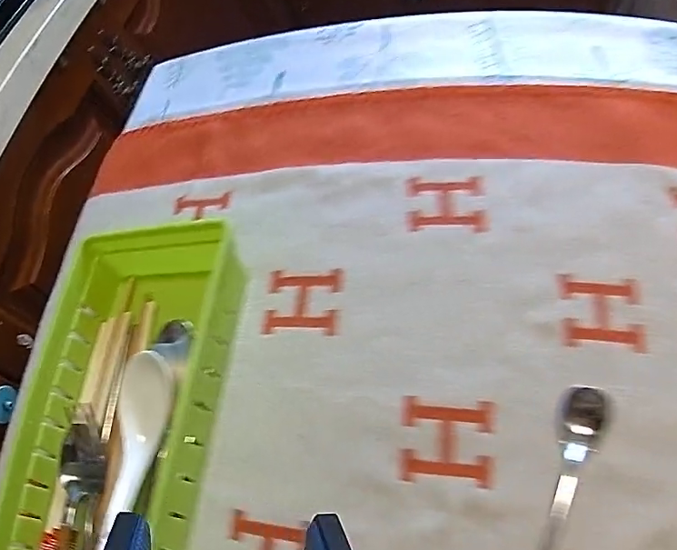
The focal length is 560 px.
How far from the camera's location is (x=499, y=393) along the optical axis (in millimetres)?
277

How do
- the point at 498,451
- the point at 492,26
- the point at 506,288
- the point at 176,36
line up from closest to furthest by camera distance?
the point at 498,451 → the point at 506,288 → the point at 492,26 → the point at 176,36

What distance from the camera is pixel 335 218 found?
14.35 inches

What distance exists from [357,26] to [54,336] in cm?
37.6

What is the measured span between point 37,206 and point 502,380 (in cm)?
47.7

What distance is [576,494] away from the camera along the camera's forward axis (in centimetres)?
24.0

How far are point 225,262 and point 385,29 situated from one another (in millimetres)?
290

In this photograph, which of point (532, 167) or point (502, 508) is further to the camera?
point (532, 167)

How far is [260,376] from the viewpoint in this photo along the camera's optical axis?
0.317m

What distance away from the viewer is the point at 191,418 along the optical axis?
280 millimetres

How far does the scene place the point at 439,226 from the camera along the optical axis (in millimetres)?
341

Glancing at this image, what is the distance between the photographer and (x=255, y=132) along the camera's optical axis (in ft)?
1.421

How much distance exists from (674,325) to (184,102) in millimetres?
435

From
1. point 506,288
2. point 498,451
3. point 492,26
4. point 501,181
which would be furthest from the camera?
point 492,26

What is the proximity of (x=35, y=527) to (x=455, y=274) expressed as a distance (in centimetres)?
29.9

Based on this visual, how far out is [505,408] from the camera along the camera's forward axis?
272 millimetres

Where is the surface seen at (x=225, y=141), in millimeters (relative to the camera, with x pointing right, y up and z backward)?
(-86, 110, -438)

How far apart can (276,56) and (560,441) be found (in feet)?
1.321

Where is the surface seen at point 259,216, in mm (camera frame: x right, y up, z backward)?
(-53, 41, -384)

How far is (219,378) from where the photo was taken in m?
0.316

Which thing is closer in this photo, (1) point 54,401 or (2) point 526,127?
(1) point 54,401

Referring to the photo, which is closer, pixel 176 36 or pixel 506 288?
pixel 506 288

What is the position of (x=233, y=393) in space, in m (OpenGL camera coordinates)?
(-0.060, -0.068, -0.316)
